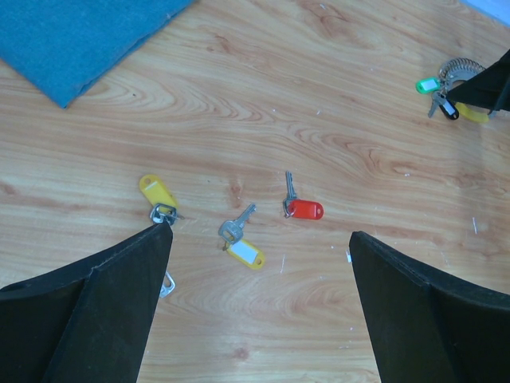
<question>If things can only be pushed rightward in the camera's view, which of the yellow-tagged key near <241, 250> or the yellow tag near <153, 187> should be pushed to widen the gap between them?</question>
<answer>the yellow-tagged key</answer>
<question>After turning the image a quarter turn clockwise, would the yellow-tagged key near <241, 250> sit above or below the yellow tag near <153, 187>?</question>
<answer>below</answer>
